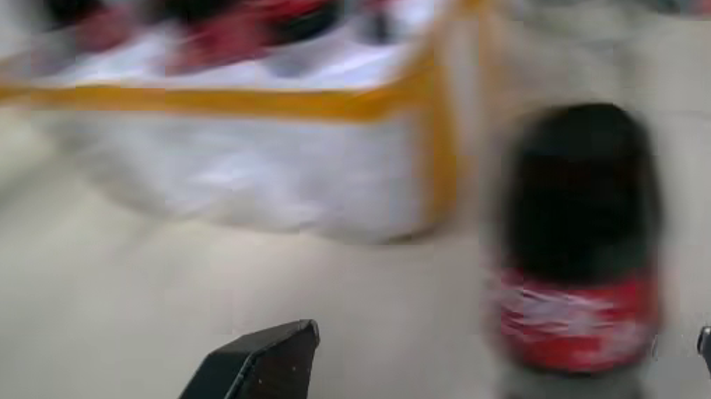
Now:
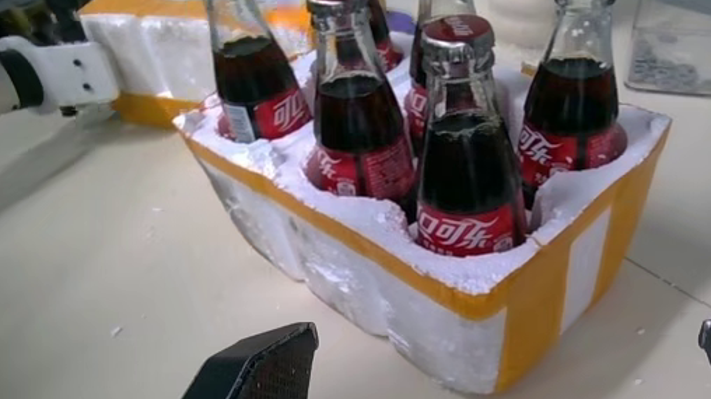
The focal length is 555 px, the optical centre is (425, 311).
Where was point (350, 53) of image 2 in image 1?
out of view
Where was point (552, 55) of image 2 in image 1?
out of view
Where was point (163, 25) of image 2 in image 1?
out of view
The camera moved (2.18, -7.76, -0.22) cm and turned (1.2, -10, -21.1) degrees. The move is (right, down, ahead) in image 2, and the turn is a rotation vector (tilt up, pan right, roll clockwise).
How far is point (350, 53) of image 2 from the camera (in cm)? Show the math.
Same point in image 1: out of view, so can't triangulate
Depth by eye ≈ 26.0 cm
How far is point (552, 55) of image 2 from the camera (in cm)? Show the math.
Same point in image 1: out of view, so can't triangulate
Depth by eye ≈ 26.7 cm
